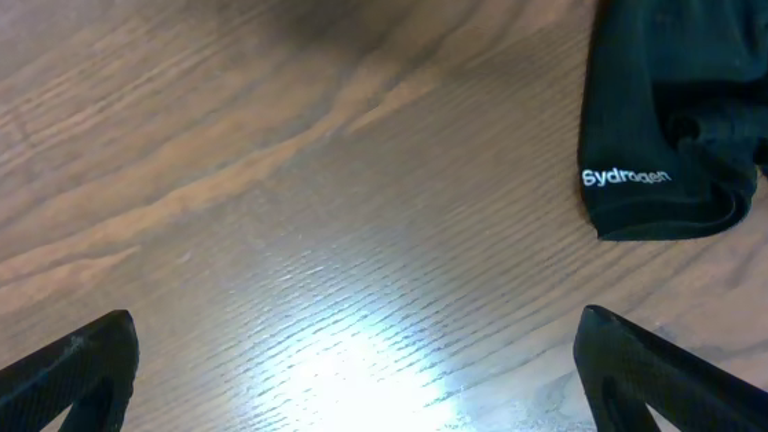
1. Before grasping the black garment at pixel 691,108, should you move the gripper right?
yep
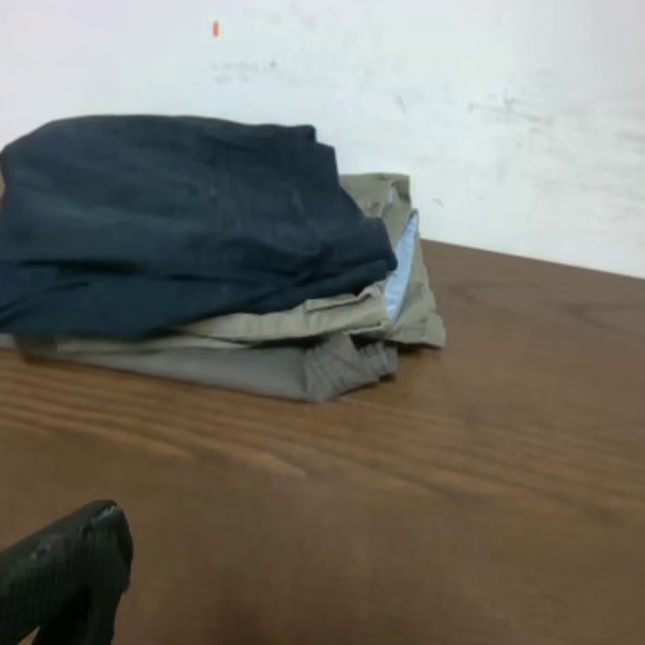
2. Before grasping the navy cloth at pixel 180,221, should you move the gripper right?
nope
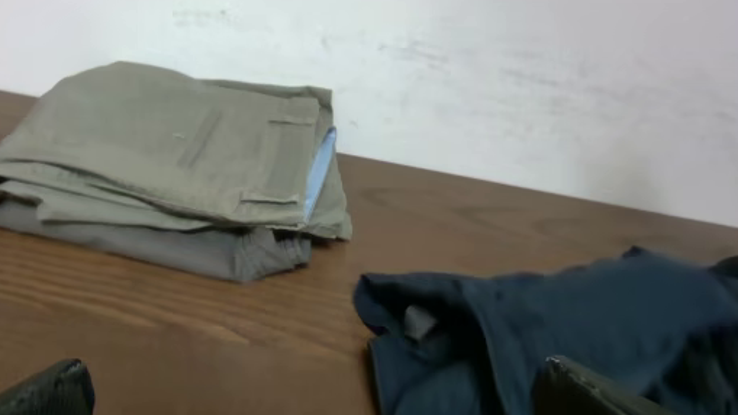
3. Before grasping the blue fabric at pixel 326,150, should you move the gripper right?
yep
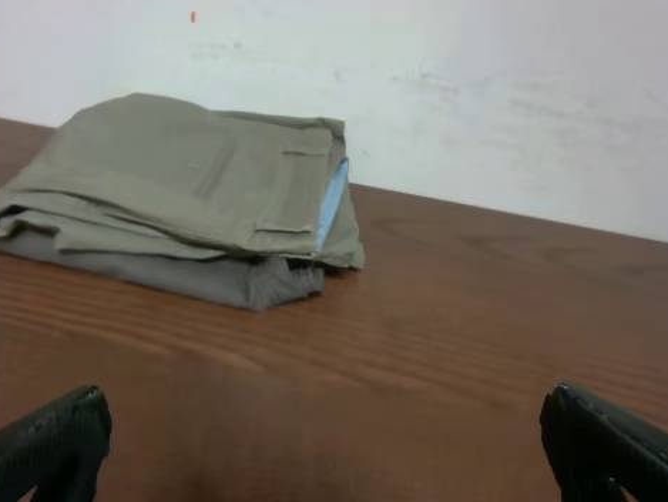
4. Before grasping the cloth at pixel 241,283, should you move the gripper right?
nope
